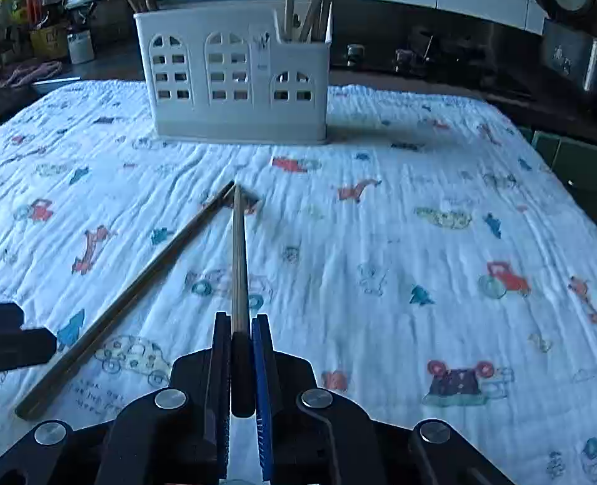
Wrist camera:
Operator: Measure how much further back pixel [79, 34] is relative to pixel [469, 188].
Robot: 0.414 m
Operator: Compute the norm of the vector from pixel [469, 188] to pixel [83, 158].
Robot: 0.395 m
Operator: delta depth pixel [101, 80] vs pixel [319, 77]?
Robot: 0.260 m
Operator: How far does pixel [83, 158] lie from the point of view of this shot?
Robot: 0.360 m
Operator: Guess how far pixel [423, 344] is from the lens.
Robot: 0.204 m
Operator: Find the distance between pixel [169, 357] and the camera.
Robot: 0.186 m
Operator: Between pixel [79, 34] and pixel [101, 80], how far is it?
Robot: 0.320 m
